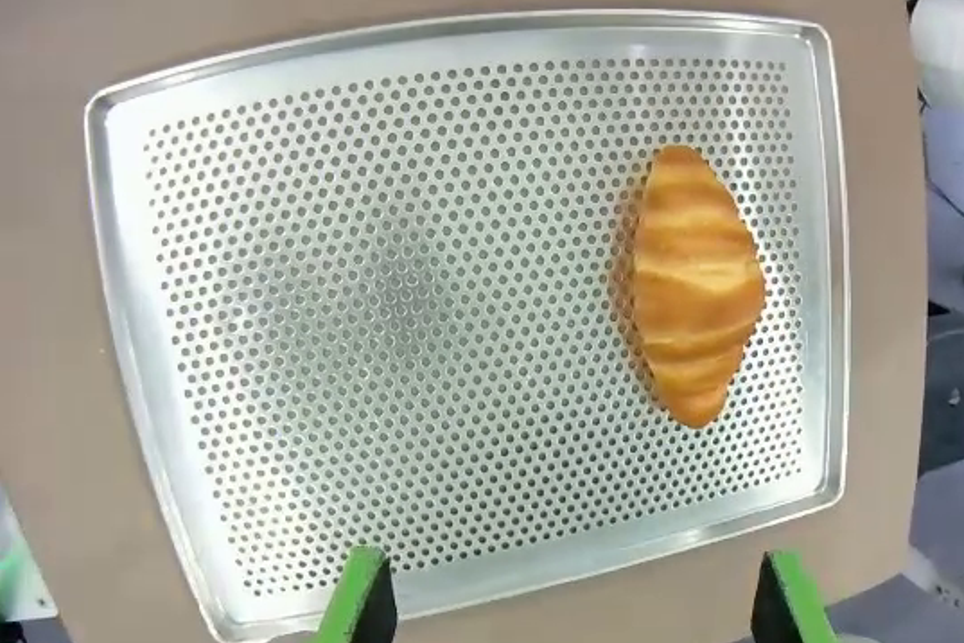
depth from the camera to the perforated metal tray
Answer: About 30.5cm from the camera.
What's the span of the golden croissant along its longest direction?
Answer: around 14.1cm
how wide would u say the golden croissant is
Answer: My estimate is 6.7cm.
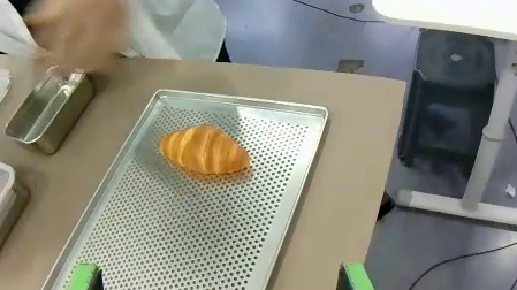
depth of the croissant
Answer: About 56.3cm from the camera.
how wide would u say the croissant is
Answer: My estimate is 7.2cm.
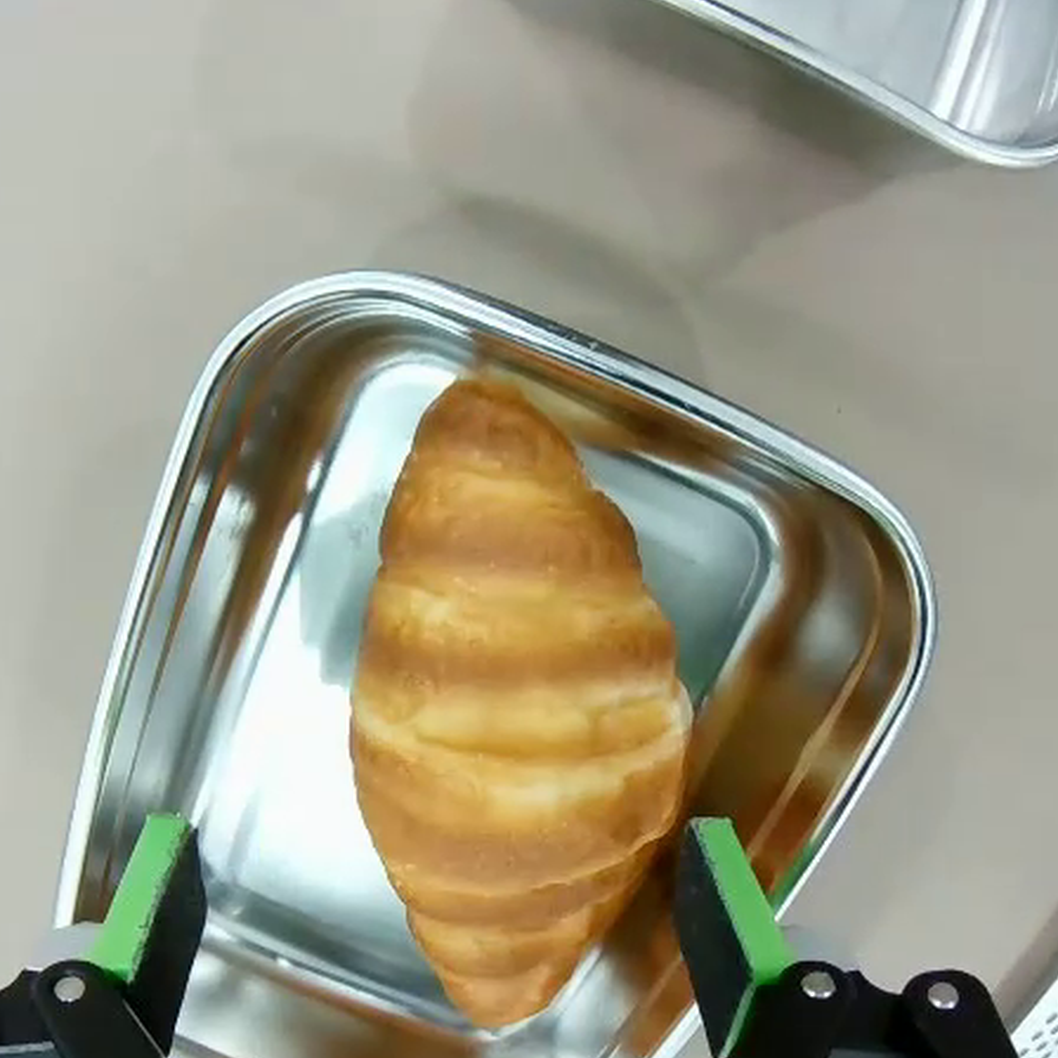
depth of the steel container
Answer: About 15.6cm from the camera.
